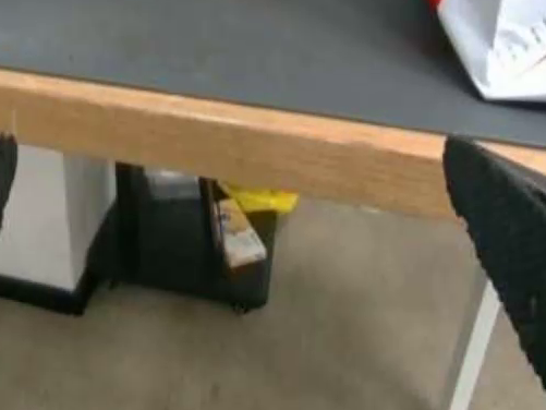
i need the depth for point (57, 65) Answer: 25.2 cm
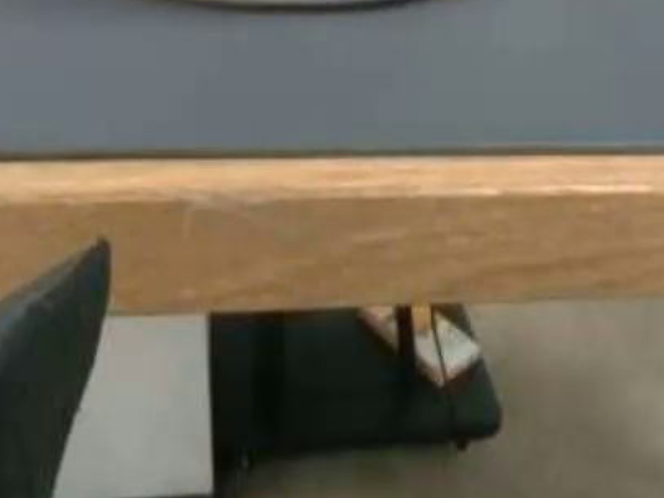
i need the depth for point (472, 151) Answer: 18.7 cm
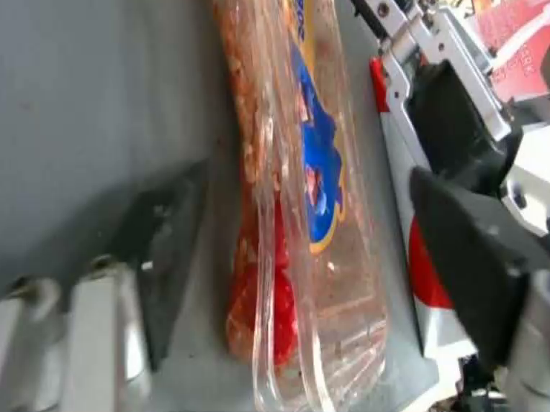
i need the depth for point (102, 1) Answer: 11.7 cm
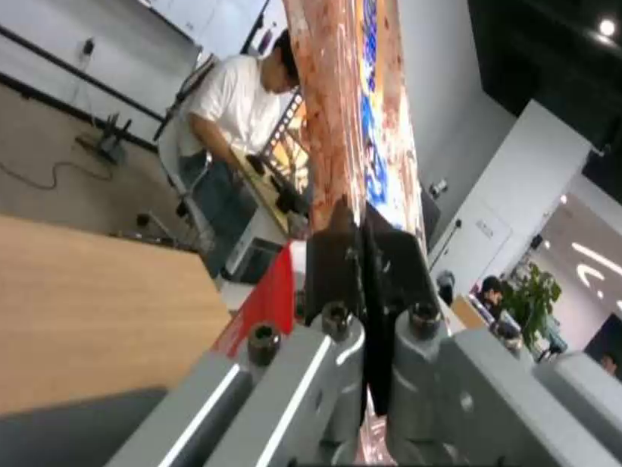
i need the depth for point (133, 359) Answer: 54.6 cm
